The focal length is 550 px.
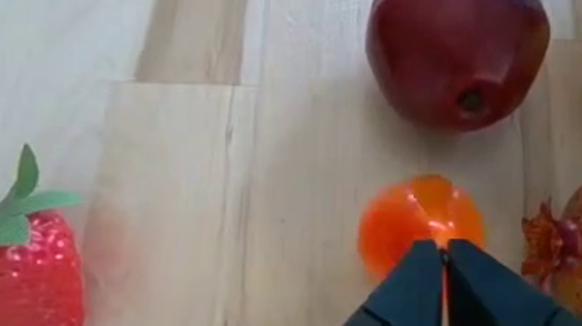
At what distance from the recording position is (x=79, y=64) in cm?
17.3

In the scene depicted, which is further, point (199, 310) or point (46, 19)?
point (46, 19)

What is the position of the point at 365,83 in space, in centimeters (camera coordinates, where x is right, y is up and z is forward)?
(2.3, 2.4, 16.1)

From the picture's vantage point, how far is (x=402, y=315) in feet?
0.229

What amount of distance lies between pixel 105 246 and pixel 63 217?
1.6cm

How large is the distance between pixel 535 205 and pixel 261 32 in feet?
0.314

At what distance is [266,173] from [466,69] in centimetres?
6.4

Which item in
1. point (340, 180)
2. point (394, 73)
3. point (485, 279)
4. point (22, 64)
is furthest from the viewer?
point (22, 64)

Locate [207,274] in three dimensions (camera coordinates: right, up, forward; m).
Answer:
(-0.021, -0.030, 0.150)

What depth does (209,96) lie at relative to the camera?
0.165 metres

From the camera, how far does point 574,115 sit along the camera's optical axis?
0.150 m

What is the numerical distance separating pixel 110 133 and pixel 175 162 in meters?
0.021

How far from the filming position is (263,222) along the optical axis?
0.152 metres

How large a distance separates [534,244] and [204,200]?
88 mm

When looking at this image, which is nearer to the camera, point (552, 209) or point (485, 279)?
point (485, 279)

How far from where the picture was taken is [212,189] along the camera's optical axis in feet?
0.515

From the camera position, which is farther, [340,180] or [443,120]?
[340,180]

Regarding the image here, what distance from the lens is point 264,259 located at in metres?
0.150

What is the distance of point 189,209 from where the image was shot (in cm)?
15.6

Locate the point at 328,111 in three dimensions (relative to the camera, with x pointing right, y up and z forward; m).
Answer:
(0.012, 0.015, 0.159)

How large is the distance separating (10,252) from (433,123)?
3.93 inches

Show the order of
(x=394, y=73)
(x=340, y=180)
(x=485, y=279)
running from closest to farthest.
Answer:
(x=485, y=279) → (x=394, y=73) → (x=340, y=180)

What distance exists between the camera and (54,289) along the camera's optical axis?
138mm
